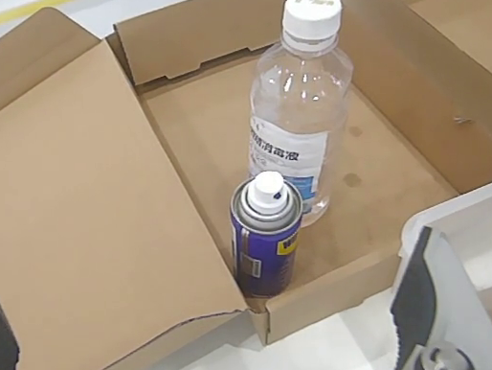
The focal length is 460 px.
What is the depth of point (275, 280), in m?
0.314
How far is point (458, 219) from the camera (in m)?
0.270
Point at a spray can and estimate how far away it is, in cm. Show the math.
Position in the image: (266, 208)
Edge pixels: (233, 234), (297, 234)
Size in the image = 297 - 233 = 64 px
True size ≈ 3.9 cm
Distance = focal length × true size / size in the image = 460 × 3.9 / 64 = 28.0 cm
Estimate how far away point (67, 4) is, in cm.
211.8
